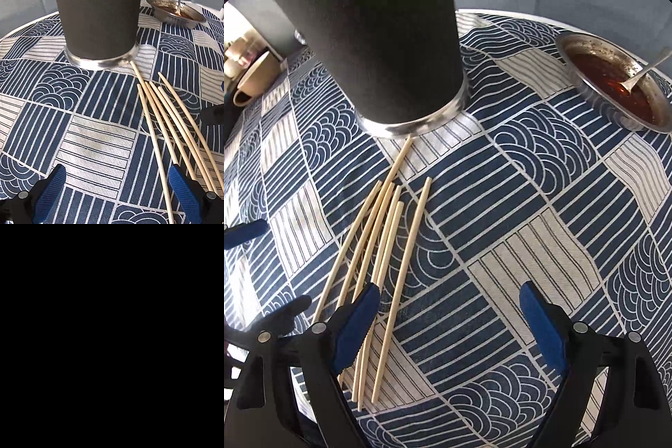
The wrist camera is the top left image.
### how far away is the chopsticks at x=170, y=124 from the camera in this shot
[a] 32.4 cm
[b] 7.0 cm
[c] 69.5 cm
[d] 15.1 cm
d

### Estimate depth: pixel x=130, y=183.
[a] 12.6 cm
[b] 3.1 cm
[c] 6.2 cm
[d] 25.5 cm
a

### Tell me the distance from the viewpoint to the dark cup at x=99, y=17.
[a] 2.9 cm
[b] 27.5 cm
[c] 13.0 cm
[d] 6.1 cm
c

